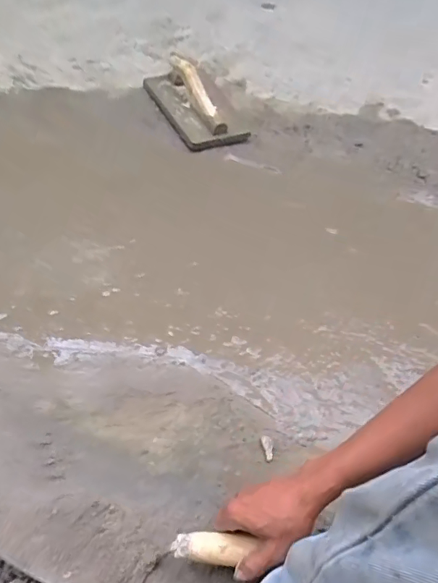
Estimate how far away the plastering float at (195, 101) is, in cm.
117.3
